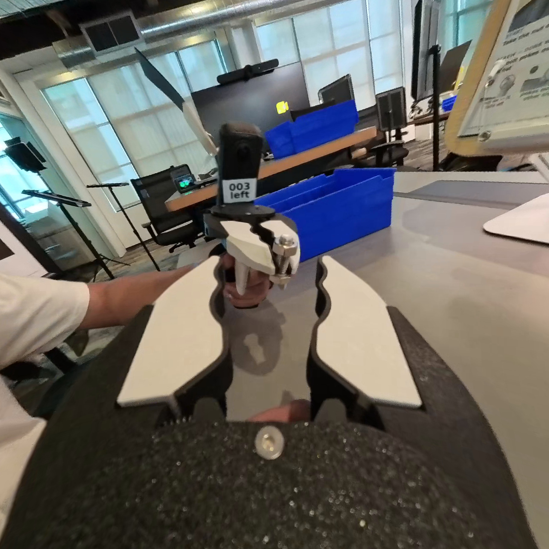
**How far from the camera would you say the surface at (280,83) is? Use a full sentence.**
The z-distance from the camera to the surface at (280,83) is 352.2 cm.

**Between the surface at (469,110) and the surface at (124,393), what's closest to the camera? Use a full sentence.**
Of the surface at (469,110) and the surface at (124,393), the lower depth value goes to the surface at (124,393).

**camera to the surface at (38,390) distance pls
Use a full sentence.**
Seen from the camera, the surface at (38,390) lies at a depth of 146.2 cm.

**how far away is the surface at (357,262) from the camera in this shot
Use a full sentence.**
From the viewpoint of this photo, the surface at (357,262) is 39.1 cm away.

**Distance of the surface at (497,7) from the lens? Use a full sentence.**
Measured from the camera, the surface at (497,7) is 29.9 cm away.

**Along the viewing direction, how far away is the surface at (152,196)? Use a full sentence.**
From where the picture was taken, the surface at (152,196) is about 234.9 cm away.

